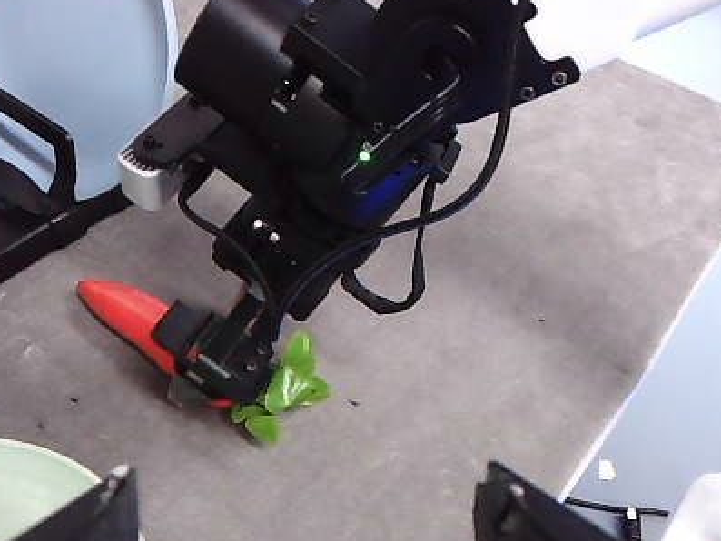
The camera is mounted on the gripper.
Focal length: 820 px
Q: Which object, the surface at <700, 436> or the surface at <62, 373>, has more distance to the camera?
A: The surface at <700, 436>
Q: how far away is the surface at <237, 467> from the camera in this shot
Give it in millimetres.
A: Approximately 449 mm
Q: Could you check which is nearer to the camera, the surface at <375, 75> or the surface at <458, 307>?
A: The surface at <375, 75>
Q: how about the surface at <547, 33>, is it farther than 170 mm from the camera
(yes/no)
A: Yes
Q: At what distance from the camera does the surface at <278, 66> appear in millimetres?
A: Approximately 331 mm
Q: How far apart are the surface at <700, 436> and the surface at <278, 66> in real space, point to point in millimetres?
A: Approximately 1295 mm
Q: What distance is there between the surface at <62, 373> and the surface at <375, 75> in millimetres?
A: Approximately 275 mm
